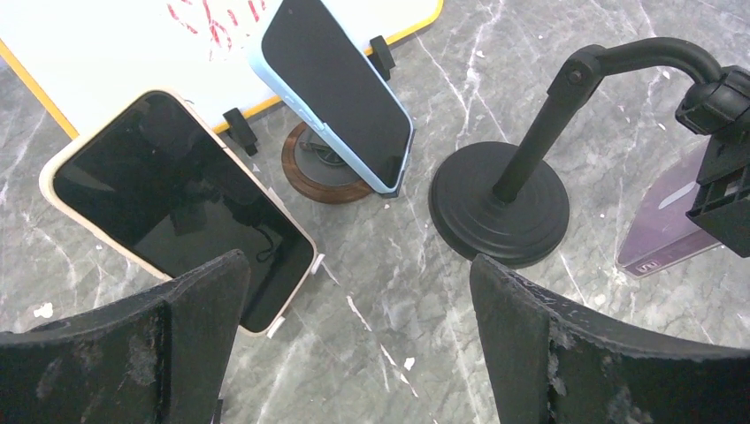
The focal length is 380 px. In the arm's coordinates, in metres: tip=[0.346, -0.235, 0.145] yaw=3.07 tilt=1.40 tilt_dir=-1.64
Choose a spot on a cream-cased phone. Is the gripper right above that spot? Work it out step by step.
Cream-cased phone: pixel (177, 208)
Where the gripper would land: (360, 333)
Error right in the picture ≈ -0.095 m
Error up in the picture ≈ 0.039 m
Picture right, in the arm's axes = (cos(yaw), sin(yaw)) = (cos(3.07), sin(3.07)) = (-0.997, 0.072)
Picture up, in the arm's axes = (-sin(yaw), cos(yaw)) = (-0.072, -0.997)
Move = error right × picture right + error up × picture up = -0.095 × (-0.997, 0.072) + 0.039 × (-0.072, -0.997) = (0.092, -0.046) m
Target = tip + move = (0.346, -0.235) + (0.092, -0.046) = (0.438, -0.281) m
Length of the move = √(0.092² + (-0.046)²) = 0.103 m
Lined up (within 0.02 m)? 0.103 ≥ 0.02, so no
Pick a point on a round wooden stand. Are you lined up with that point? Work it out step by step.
Round wooden stand: pixel (318, 181)
Where the gripper would land: (360, 333)
Error right in the picture ≈ -0.038 m
Error up in the picture ≈ 0.118 m
Picture right, in the arm's axes = (cos(yaw), sin(yaw)) = (cos(3.07), sin(3.07)) = (-0.997, 0.072)
Picture up, in the arm's axes = (-sin(yaw), cos(yaw)) = (-0.072, -0.997)
Move = error right × picture right + error up × picture up = -0.038 × (-0.997, 0.072) + 0.118 × (-0.072, -0.997) = (0.029, -0.120) m
Target = tip + move = (0.346, -0.235) + (0.029, -0.120) = (0.375, -0.355) m
Length of the move = √(0.029² + (-0.120)²) = 0.123 m
Lined up (within 0.02 m)? 0.123 ≥ 0.02, so no
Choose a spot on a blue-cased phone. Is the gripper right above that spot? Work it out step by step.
Blue-cased phone: pixel (341, 87)
Where the gripper would land: (360, 333)
Error right in the picture ≈ -0.016 m
Error up in the picture ≈ 0.140 m
Picture right, in the arm's axes = (cos(yaw), sin(yaw)) = (cos(3.07), sin(3.07)) = (-0.997, 0.072)
Picture up, in the arm's axes = (-sin(yaw), cos(yaw)) = (-0.072, -0.997)
Move = error right × picture right + error up × picture up = -0.016 × (-0.997, 0.072) + 0.140 × (-0.072, -0.997) = (0.006, -0.141) m
Target = tip + move = (0.346, -0.235) + (0.006, -0.141) = (0.352, -0.376) m
Length of the move = √(0.006² + (-0.141)²) = 0.141 m
Lined up (within 0.02 m)? 0.141 ≥ 0.02, so no
